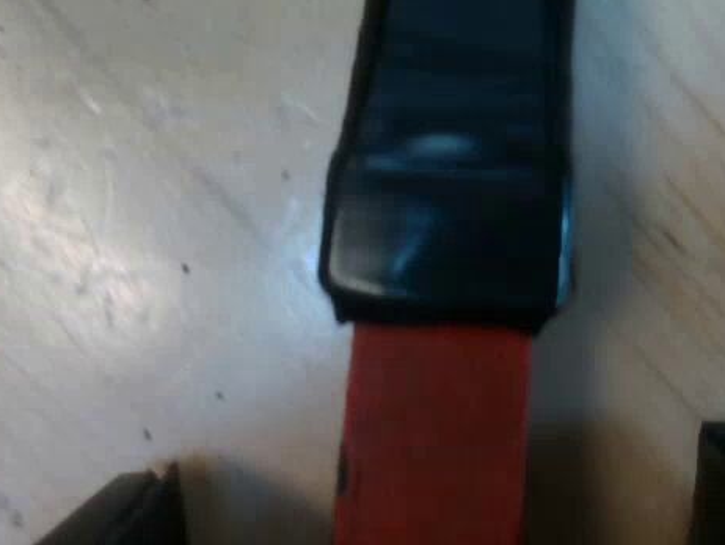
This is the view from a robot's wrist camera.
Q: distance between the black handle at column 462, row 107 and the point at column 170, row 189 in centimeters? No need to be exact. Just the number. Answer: 4
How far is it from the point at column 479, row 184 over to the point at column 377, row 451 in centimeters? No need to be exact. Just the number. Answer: 3
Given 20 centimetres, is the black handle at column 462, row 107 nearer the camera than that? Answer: yes
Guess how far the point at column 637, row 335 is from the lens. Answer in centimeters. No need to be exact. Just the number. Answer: 11
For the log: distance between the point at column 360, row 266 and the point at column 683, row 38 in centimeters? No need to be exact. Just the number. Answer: 5
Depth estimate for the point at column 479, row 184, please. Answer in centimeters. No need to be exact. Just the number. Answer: 9
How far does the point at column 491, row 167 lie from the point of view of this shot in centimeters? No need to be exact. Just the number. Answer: 9
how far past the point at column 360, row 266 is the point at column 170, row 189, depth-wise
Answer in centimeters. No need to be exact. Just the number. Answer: 3
